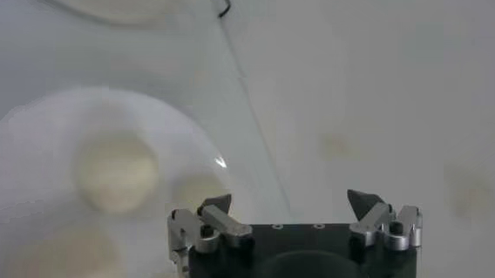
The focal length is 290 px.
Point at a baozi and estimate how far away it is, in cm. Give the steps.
Position in the image: (115, 174)
Edges: (87, 200), (144, 143)
Apparent span = √((144 − 87)² + (200 − 143)²) = 81 px
True span ≈ 8.8 cm
Depth = focal length × true span ÷ apparent span = 290 × 8.8 ÷ 81 = 31.5 cm
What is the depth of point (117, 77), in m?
0.36
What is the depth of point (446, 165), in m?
0.48
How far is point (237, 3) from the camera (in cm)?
64.4
